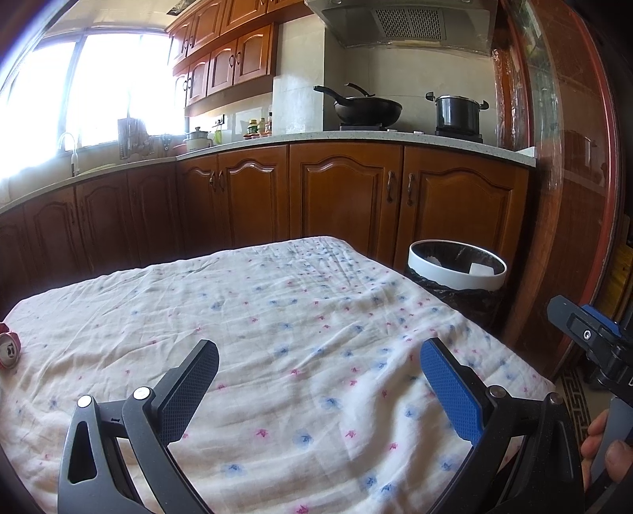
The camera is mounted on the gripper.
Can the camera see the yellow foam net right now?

No

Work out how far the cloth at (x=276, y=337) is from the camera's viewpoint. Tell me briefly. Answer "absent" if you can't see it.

Somewhere near 27.9 cm.

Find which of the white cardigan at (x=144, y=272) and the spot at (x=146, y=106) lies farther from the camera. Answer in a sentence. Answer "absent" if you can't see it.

absent

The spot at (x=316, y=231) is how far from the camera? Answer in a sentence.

It's about 108.9 cm away.

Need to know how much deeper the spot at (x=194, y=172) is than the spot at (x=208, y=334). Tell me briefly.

104.0 cm behind.

